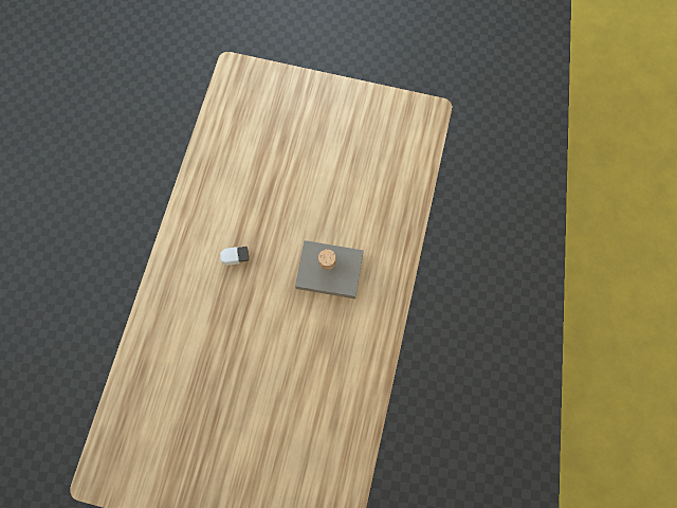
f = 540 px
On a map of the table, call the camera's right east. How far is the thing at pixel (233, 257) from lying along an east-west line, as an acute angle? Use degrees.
9
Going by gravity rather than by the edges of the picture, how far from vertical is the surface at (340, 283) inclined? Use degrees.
90
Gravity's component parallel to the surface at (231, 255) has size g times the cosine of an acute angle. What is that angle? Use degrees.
89
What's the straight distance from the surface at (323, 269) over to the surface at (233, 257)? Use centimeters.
11.6
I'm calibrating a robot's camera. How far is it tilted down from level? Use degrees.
75
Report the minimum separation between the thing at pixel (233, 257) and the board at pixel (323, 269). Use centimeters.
6.6
